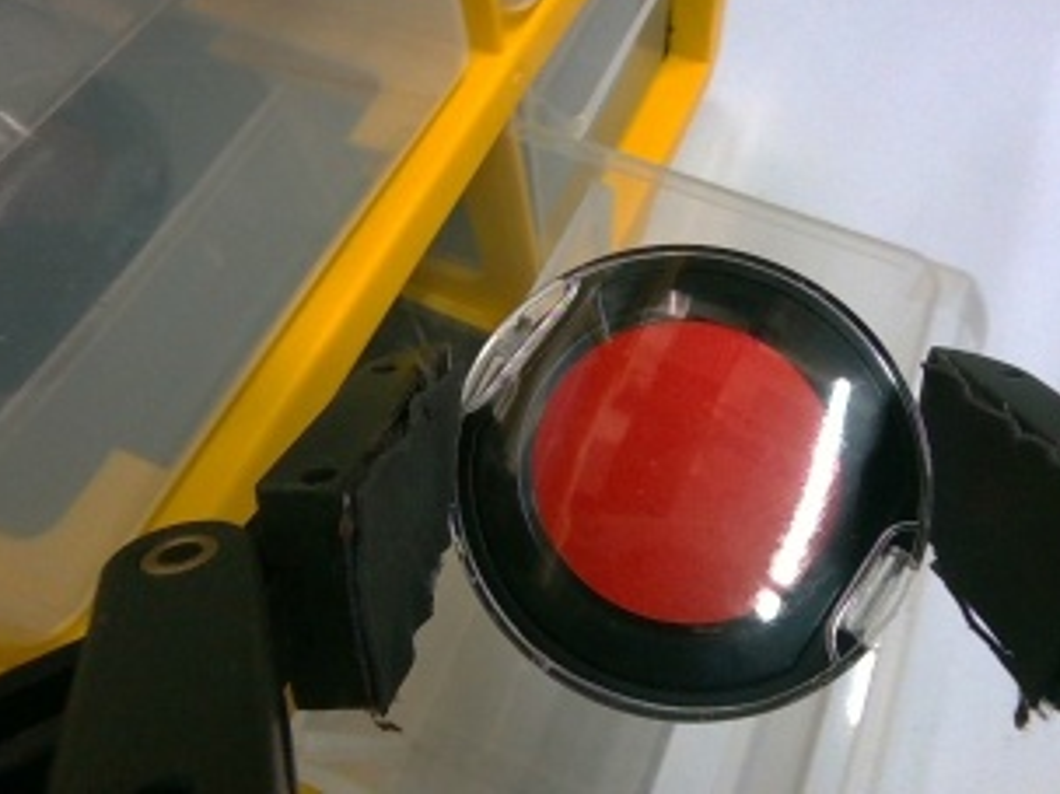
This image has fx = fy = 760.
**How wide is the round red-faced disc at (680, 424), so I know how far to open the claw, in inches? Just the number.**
1.3

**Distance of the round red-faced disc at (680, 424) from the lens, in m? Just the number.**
0.086

